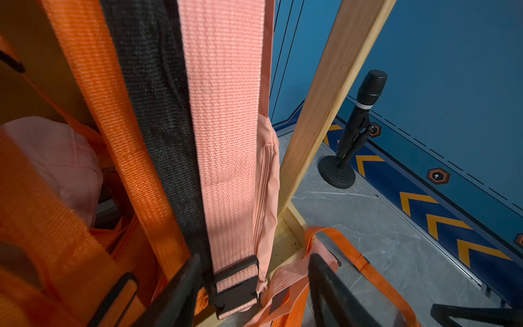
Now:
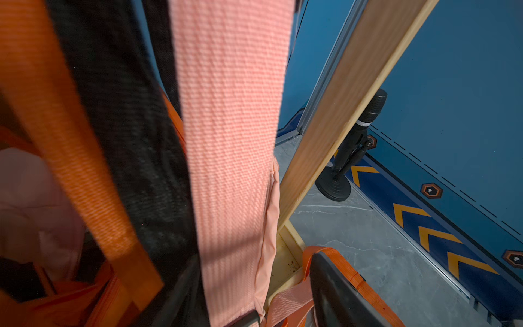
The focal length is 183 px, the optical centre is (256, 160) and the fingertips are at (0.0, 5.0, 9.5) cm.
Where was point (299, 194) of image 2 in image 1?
[299, 170]
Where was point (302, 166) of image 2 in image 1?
[300, 142]
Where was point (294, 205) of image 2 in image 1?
[295, 183]
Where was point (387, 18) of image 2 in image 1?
out of view
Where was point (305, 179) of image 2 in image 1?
[304, 154]
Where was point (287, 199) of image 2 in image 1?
[288, 176]
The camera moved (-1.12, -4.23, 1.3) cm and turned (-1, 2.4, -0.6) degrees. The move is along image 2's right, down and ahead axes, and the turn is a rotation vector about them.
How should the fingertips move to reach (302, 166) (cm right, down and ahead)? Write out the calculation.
Same point in image 1: (300, 142)
Lens distortion: small
With the camera's turn undone = (300, 142) rotated by (1, -2.4, 0.6) degrees = (292, 139)
Shift in y = 139 − 166 = -27 px
Pixels from centre = 139 − 160 = -21 px
Depth = (focal length × move down − pixels from centre × move ahead) / shift = (183 × (-4.23) − (-21) × 1.3) / (-27) = (-774.09 − (-27.3)) / (-27) = -746.79 / (-27) = 27.7 cm
Right of the camera = (x − centre x) × depth / focal length = (302 − 256) × 27.7 / 183 = 7.0 cm
Down from the camera = (y − centre y) × depth / focal length = (166 − 160) × 27.7 / 183 = 0.9 cm
From the fingertips = (right, down, depth) − fingertips = (7.0, 0.9, 27.7) − (0.0, 5.0, 9.5) = (7.0, -4.1, 18.2) cm
Between the fingers? no
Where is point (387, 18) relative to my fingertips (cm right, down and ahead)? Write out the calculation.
Same point in image 1: out of view, so can't triangulate
Estimated depth ≈ 15.1 cm
Right of the camera ≈ 10.9 cm
Down from the camera ≈ -11.0 cm
From the fingertips = (right, down, depth) − fingertips = (10.9, -11.0, 15.1) − (0.0, 5.0, 9.5) = (10.9, -16.0, 5.6) cm
Between the fingers? no
